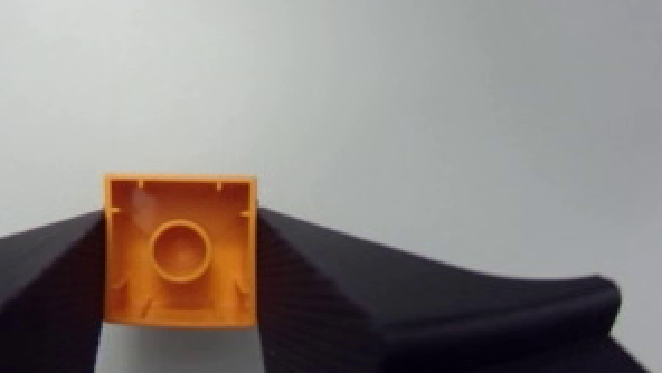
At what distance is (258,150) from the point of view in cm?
14.5

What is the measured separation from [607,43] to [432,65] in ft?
0.317

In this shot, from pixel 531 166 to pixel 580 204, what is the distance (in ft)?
0.099

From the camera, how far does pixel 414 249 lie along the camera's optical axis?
0.158 meters

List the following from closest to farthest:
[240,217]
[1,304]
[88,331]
[1,304] → [88,331] → [240,217]

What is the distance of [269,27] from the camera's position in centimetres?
14.8

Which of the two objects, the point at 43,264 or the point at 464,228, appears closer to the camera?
the point at 43,264

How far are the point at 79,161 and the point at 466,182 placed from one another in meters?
0.121

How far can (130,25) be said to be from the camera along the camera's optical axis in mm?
135

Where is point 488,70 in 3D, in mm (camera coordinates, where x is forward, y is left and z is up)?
(172, -58, 38)

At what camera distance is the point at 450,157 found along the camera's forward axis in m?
0.164

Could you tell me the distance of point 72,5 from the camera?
130mm

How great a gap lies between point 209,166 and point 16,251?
79 mm

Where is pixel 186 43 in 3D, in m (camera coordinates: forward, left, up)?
(0.140, 0.042, 0.042)

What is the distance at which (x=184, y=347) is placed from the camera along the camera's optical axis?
0.444ft

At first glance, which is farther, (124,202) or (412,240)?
(412,240)

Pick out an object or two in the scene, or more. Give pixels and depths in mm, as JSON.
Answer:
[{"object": "orange duplo brick", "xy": [180, 244], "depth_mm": 103}]

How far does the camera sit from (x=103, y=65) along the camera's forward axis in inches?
5.21
